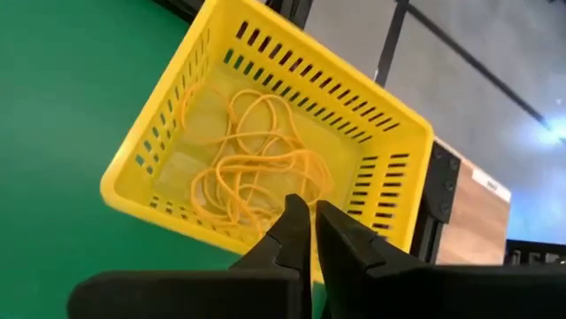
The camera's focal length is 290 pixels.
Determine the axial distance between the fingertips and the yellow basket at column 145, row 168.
27 millimeters
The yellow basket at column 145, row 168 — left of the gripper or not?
yes
